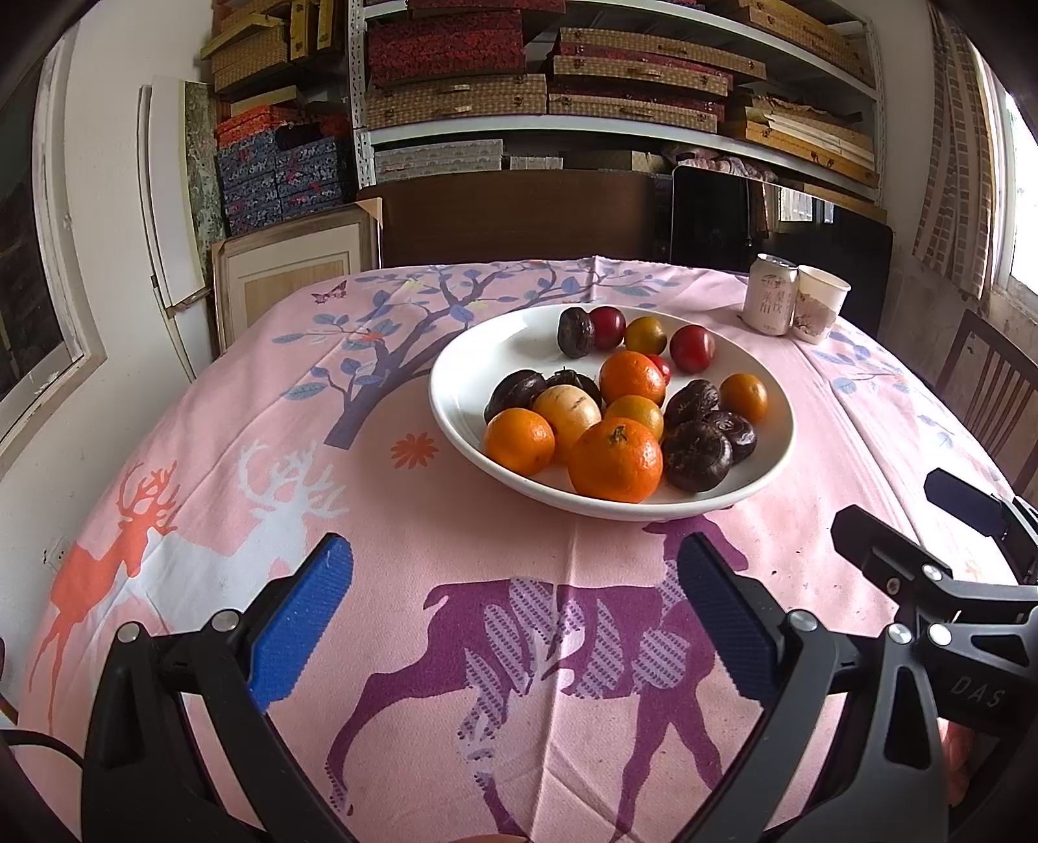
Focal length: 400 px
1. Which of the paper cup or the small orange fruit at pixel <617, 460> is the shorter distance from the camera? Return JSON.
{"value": "small orange fruit"}
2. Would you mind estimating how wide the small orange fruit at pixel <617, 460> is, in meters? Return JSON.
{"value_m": 0.044}
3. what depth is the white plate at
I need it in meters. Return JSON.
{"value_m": 0.330}
